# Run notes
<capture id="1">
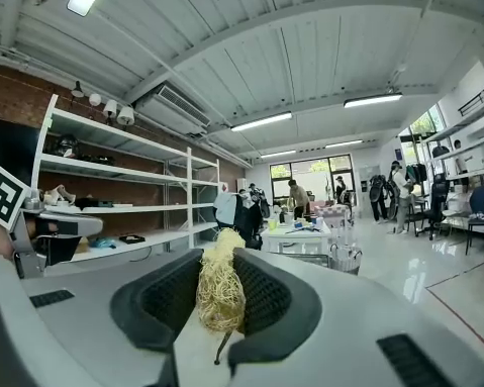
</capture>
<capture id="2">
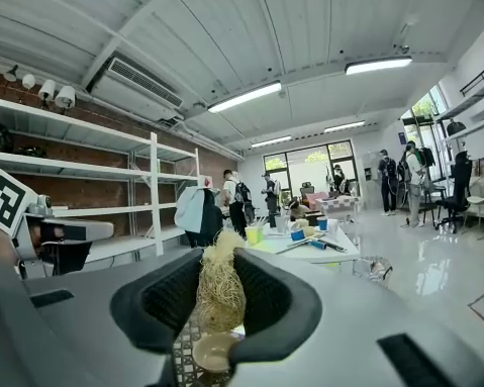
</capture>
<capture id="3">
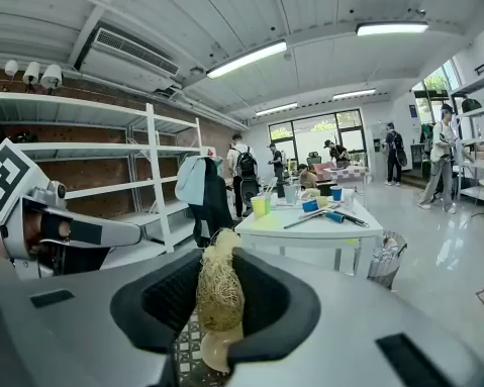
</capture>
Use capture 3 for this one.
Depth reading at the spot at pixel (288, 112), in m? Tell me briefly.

It's 4.65 m away.

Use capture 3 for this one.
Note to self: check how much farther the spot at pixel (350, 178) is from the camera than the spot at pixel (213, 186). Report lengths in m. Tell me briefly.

The gap is 1.03 m.

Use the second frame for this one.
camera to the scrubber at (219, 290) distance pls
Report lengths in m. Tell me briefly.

0.10 m or so.

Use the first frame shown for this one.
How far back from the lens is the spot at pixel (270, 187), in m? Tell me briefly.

Approximately 6.16 m.

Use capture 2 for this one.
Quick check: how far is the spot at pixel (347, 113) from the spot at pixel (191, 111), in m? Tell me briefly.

~3.85 m

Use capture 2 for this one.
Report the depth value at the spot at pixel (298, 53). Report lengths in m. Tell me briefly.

Close to 1.62 m.

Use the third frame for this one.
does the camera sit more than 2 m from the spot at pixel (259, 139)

yep

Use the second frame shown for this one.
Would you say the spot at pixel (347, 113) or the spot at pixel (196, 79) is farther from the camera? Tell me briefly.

The spot at pixel (347, 113) is deeper.

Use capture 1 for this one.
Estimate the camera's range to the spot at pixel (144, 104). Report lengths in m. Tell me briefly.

The spot at pixel (144, 104) sits about 1.78 m away.

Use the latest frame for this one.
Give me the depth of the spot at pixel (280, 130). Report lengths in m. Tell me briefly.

4.91 m or so.

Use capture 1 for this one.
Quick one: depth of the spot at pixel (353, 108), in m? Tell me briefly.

The camera is 2.82 m from the spot at pixel (353, 108).

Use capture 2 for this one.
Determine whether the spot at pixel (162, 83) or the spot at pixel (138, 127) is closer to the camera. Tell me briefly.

The nearer one is the spot at pixel (162, 83).

